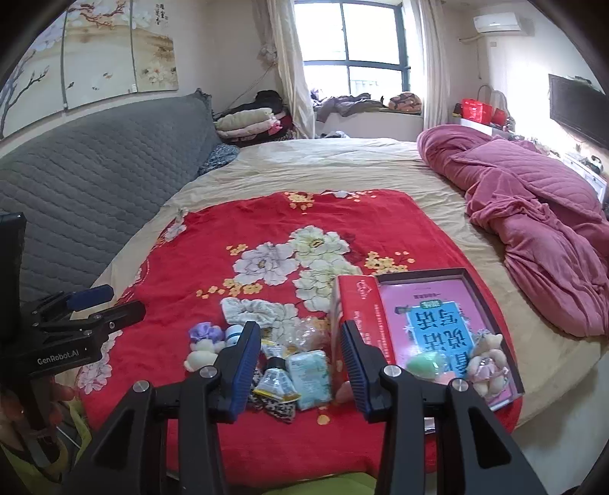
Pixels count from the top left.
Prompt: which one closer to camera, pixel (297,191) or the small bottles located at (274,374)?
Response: small bottles located at (274,374)

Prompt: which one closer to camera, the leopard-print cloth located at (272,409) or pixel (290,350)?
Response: leopard-print cloth located at (272,409)

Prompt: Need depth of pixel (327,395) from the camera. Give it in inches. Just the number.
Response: 11.2

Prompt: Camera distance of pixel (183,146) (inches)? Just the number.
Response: 46.3

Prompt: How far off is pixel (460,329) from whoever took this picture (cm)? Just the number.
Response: 34.4

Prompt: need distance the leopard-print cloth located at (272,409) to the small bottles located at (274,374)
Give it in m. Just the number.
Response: 0.050

